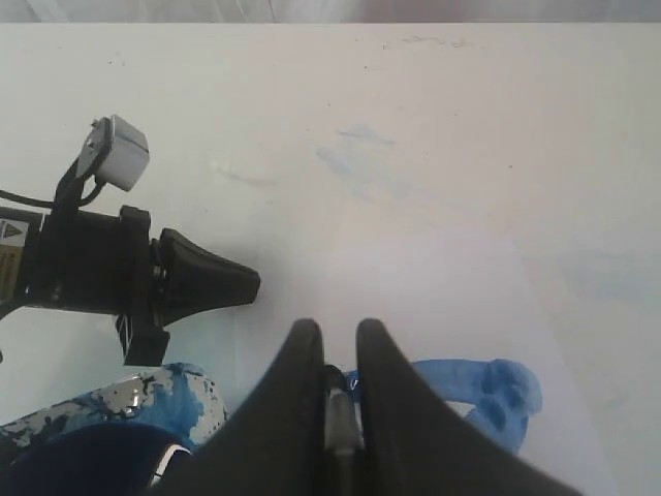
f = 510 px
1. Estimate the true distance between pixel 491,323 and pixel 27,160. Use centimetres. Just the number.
48.9
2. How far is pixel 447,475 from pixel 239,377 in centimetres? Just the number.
31.1
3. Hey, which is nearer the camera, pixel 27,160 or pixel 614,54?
pixel 614,54
